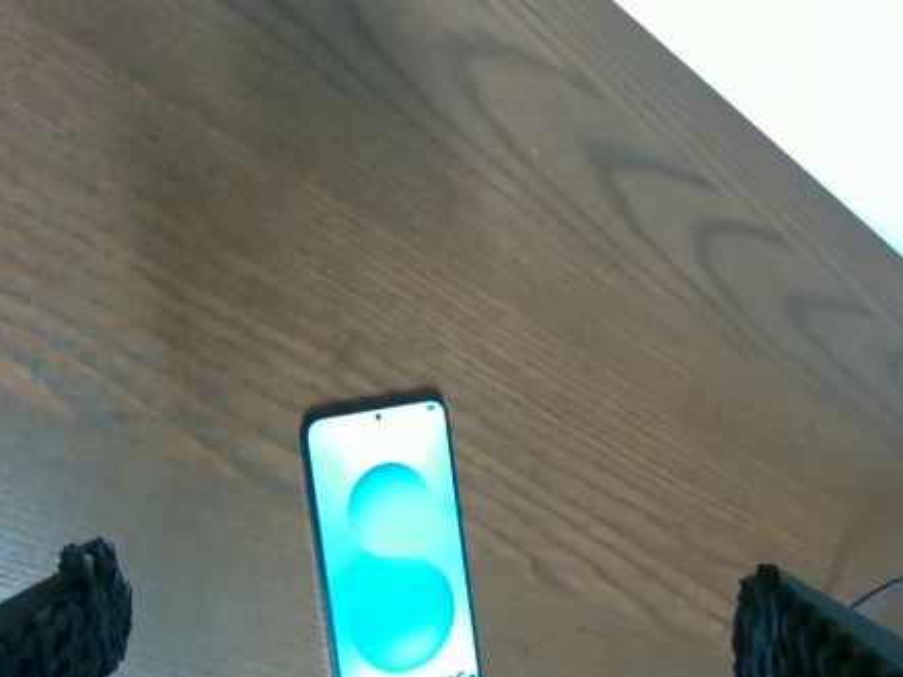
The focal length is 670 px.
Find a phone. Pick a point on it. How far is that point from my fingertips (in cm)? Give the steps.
Where the fingertips would meet: pixel (424, 607), depth ≈ 9.5 cm
Phone: pixel (377, 445), depth ≈ 32.3 cm
Ahead = object depth − fingertip depth = 32.3 − 9.5 = 22.8 cm
Right of the fingertips ≈ -2.5 cm
Down from the fingertips ≈ 0.2 cm
Distance = √(ahead² + right² + down²) = √(22.8² + (-2.5)² + 0.2²) = 22.9 cm
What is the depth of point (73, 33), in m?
0.277
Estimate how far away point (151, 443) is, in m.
0.284
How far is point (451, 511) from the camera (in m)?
0.339
